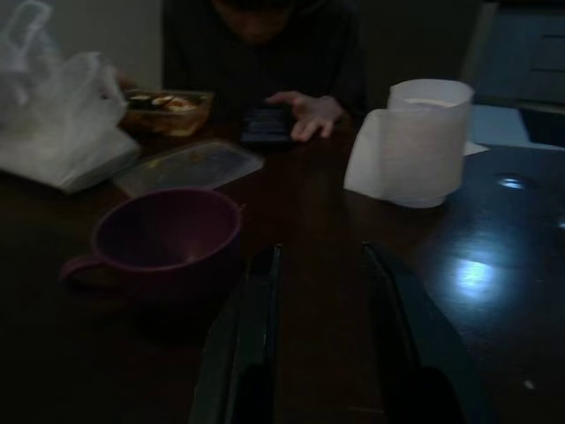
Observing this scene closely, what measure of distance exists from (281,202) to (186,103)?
29.7 centimetres

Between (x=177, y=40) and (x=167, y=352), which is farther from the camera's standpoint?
(x=177, y=40)

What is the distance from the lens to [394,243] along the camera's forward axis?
325 mm

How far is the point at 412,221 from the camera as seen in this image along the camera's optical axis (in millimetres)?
356

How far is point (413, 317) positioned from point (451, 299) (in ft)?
0.741

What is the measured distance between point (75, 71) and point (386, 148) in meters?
0.378

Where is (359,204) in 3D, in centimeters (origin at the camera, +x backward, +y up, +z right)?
(-38.3, 0.1, 8.3)

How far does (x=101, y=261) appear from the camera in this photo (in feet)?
0.709

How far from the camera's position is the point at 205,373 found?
0.065 meters

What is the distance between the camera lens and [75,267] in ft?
0.726

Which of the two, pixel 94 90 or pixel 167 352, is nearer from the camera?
pixel 167 352

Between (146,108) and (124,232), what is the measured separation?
34.1 cm

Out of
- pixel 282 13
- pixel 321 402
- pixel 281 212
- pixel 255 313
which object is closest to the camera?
pixel 255 313

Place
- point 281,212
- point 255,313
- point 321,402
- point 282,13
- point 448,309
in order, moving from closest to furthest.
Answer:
point 255,313 → point 321,402 → point 448,309 → point 281,212 → point 282,13

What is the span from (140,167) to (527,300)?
0.423 meters

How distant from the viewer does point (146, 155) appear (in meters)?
0.486

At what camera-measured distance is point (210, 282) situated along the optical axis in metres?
0.227

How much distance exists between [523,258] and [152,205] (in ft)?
1.032

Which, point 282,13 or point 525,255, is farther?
point 282,13

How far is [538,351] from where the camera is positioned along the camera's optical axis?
9.16 inches

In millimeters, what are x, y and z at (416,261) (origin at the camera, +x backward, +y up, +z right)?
(-303, -48, 114)

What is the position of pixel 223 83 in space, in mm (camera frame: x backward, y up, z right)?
(-707, 241, -114)

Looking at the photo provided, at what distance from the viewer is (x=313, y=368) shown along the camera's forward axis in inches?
8.41
